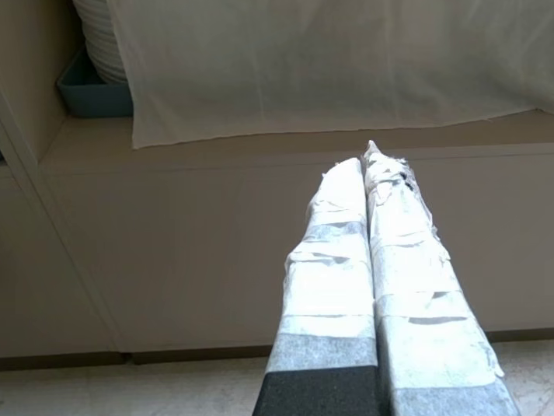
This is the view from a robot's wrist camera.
How far would I have to move to get from pixel x=506, y=134 to pixel x=72, y=0 in a straight line, in centimetres? -> 52.9 cm
How far would I have to move to get from pixel x=127, y=336 to pixel x=116, y=210 in a straight line, in centimetres? -> 25.0 cm
How far would I have to move to get from pixel x=385, y=53 to pixel x=120, y=190 in a straight line, in centimetres? -> 32.7 cm
